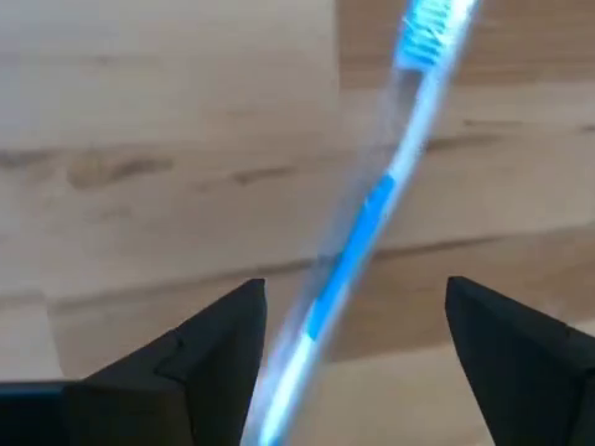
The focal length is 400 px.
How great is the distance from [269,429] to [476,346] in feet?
0.328

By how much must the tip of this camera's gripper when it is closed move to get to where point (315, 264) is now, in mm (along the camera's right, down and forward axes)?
(-11, -4, 37)

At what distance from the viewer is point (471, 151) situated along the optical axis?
14.3 centimetres

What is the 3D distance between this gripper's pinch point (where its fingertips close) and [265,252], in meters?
0.046

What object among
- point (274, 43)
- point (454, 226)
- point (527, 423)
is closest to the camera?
point (527, 423)

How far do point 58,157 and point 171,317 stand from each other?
6.3cm

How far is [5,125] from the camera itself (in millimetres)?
125

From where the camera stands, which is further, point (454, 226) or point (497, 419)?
point (454, 226)

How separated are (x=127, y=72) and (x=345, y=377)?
13.2cm

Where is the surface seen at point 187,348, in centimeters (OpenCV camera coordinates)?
(-1.8, 2.1, 6.7)

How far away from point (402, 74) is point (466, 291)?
7.9 cm

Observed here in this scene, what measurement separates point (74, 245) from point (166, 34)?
0.073 metres

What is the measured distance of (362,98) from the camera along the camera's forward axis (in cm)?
13.4

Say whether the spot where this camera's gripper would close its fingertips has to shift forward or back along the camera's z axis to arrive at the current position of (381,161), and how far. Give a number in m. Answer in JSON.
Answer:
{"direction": "forward", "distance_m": 0.031}

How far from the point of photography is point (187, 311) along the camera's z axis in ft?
0.472

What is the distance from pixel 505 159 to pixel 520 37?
0.140ft

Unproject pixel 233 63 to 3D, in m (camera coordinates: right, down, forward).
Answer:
(-0.020, -0.050, 0.128)

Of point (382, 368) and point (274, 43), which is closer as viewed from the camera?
point (274, 43)

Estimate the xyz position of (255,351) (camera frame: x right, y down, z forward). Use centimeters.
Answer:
(-0.9, 2.9, 9.3)

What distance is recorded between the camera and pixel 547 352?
0.207ft

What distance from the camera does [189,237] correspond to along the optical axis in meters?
0.138

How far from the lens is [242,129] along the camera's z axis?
132 mm

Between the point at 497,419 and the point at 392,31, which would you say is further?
the point at 392,31

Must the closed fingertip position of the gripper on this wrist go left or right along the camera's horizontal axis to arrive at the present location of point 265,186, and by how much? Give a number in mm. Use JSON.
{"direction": "left", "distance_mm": 28}

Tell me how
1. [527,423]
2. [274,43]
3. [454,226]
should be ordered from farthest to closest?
[454,226]
[274,43]
[527,423]

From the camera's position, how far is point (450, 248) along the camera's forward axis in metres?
0.151

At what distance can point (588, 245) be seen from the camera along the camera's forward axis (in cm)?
15.8
